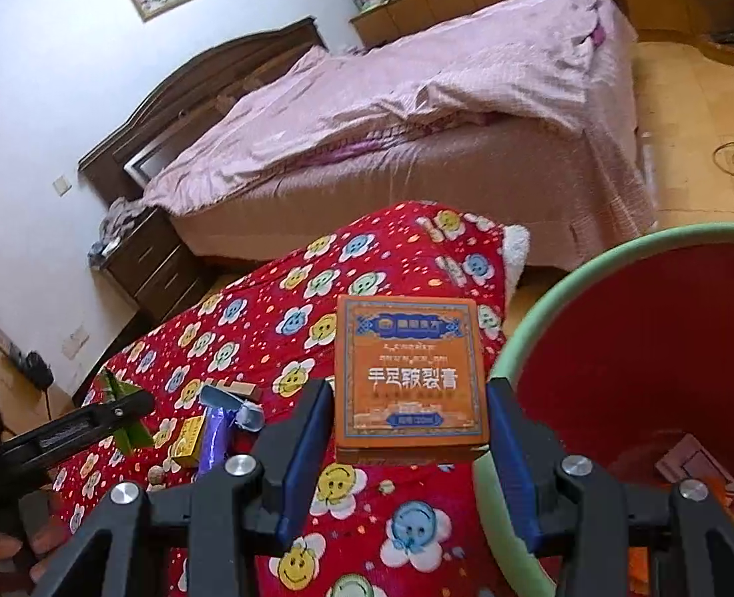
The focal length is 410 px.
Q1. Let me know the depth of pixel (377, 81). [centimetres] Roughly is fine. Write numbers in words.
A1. One hundred thirty-four centimetres.

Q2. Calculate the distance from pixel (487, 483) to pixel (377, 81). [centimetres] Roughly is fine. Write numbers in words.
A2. One hundred forty-seven centimetres.

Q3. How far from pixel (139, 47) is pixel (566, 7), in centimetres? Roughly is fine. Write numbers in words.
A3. Two hundred twenty-nine centimetres.

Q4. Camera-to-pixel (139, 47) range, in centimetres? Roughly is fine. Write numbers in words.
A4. One hundred eighty-six centimetres.

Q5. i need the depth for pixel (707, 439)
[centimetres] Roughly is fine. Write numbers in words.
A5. Twenty-seven centimetres.

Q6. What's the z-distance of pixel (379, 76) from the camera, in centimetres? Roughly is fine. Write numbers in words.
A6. One hundred forty-two centimetres.

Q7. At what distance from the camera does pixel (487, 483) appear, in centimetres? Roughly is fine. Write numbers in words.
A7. Sixteen centimetres.

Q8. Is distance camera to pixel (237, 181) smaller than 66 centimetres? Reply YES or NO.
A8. NO.

